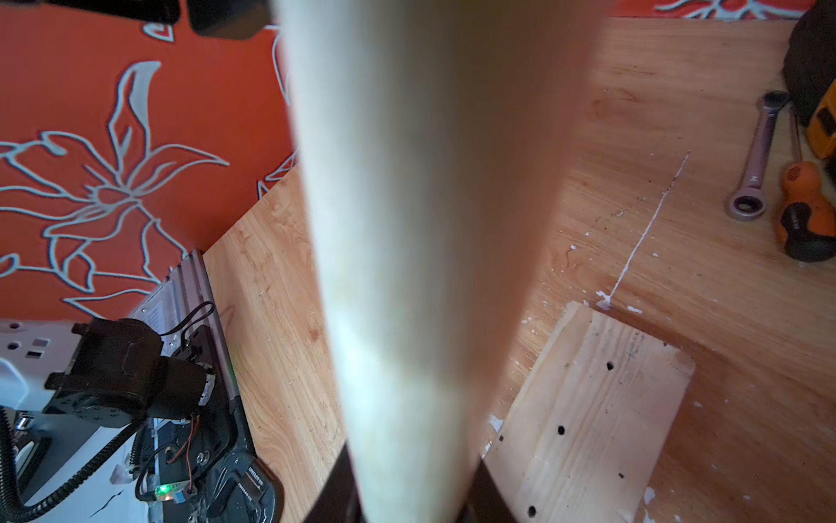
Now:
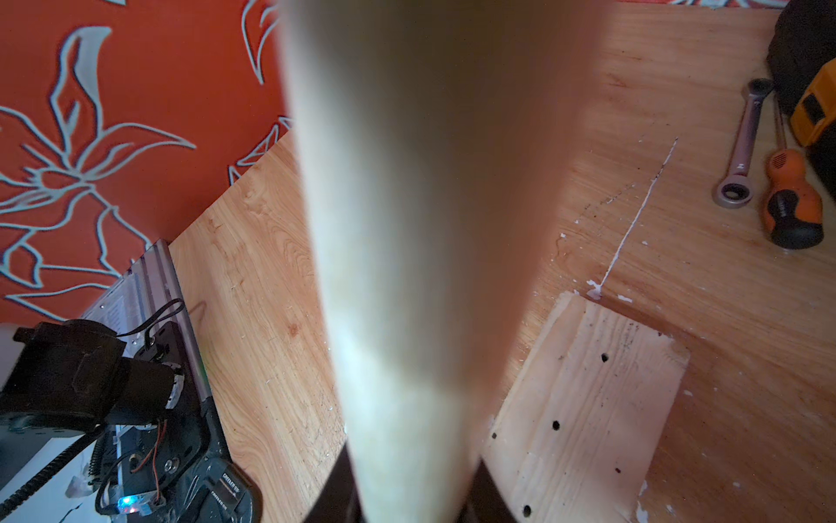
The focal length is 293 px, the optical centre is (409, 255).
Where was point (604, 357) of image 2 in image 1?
[609, 365]
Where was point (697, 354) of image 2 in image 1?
[708, 366]
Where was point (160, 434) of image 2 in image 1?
[193, 428]
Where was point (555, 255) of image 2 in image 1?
[565, 266]
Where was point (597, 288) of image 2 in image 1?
[607, 299]
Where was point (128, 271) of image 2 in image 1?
[167, 278]
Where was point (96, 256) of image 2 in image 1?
[139, 264]
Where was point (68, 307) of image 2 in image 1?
[114, 310]
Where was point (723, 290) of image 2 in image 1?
[735, 302]
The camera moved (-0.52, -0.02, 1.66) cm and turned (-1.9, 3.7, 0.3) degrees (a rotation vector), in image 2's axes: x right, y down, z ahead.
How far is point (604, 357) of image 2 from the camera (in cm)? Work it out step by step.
Match in image 1: (609, 365)
Lens distortion: small
With the camera's turn undone = (609, 365) rotated by (1.9, -3.7, -0.3) degrees = (581, 349)
Parallax in x = 581 − 604 = -23 px
Pixels from centre = 581 − 409 = 172 px
Depth = (focal length × move right − pixels from centre × move ahead) / parallax = (293 × (-0.52) − 172 × 1.66) / (-23) = (-152.36 − 285.52) / (-23) = -437.88 / (-23) = 19.0 cm
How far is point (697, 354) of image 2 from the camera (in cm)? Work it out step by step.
Match in image 1: (708, 366)
Lens distortion: small
With the camera's turn undone = (708, 366) rotated by (1.9, -3.7, -0.3) degrees = (669, 347)
Parallax in x = 669 − 697 = -28 px
Pixels from centre = 669 − 409 = 260 px
Depth = (focal length × move right − pixels from centre × move ahead) / parallax = (293 × (-0.52) − 260 × 1.66) / (-28) = (-152.36 − 431.6) / (-28) = -583.96 / (-28) = 20.9 cm
